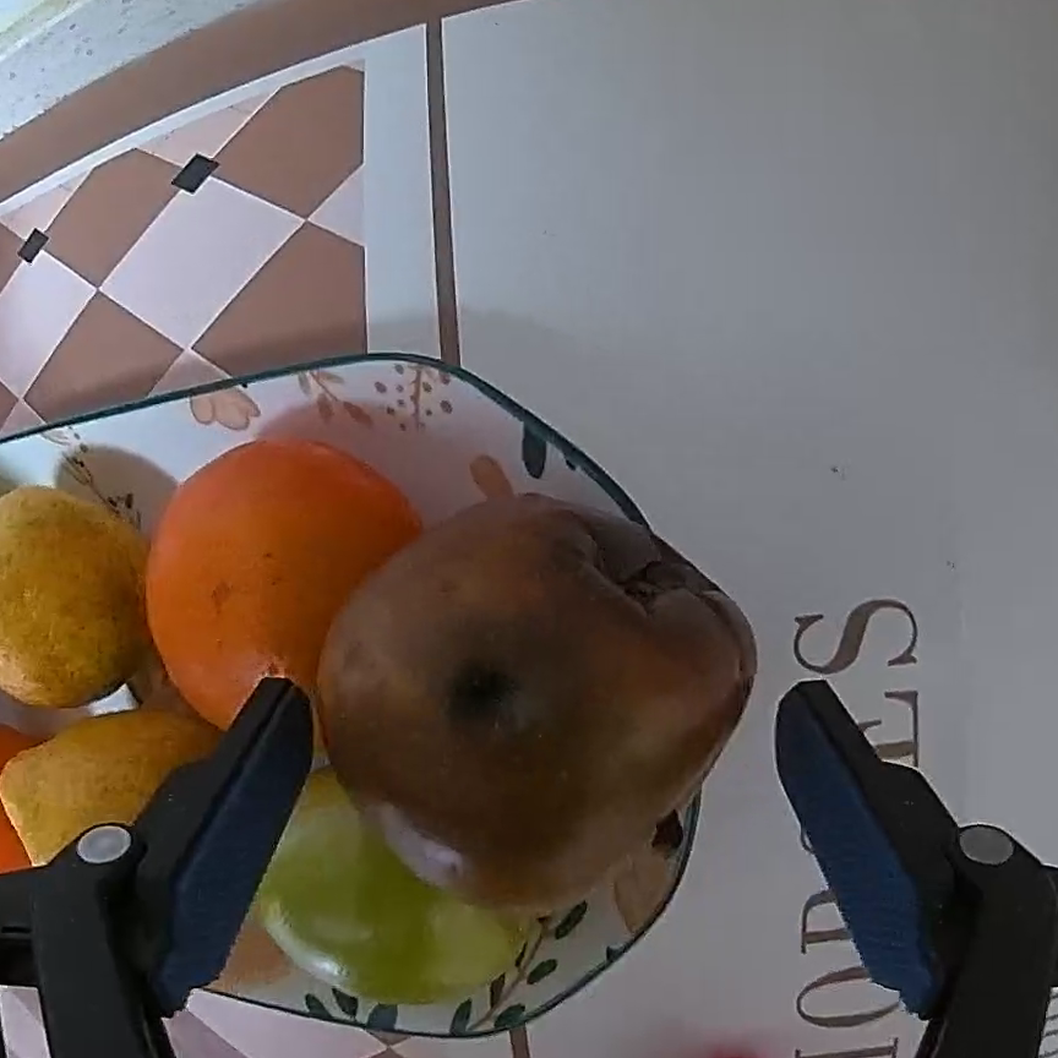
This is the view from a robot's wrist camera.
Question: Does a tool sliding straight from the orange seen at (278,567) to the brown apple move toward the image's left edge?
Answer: no

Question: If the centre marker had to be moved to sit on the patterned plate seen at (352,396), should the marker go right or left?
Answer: left

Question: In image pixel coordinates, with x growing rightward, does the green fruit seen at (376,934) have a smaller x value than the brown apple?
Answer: yes

